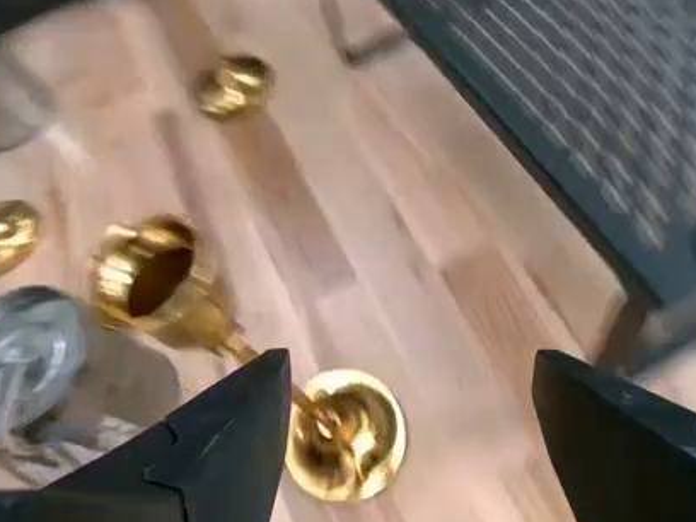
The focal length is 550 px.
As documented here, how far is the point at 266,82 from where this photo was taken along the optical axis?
44.5cm

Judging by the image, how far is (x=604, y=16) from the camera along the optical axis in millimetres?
214

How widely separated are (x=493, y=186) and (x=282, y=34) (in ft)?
0.799

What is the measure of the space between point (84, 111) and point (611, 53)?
43.8cm

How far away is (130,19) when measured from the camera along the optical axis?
1.780 ft

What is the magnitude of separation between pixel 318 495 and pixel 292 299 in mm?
117

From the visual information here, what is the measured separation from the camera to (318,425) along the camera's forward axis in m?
0.296

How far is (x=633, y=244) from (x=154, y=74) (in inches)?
17.52

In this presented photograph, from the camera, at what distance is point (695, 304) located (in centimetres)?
15.2

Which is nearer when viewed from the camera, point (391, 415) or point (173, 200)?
point (391, 415)

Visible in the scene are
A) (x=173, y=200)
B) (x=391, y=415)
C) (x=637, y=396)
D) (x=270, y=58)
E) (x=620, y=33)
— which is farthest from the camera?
(x=270, y=58)

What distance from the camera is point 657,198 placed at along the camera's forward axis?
0.171 metres

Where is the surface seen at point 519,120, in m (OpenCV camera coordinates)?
(0.063, -0.051, 0.199)

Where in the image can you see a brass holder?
[241, 352]

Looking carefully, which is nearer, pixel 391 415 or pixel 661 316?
pixel 661 316

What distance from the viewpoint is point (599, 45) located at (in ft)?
0.681

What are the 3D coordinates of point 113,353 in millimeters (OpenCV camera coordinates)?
(-119, 47, 283)

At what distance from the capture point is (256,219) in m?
0.382
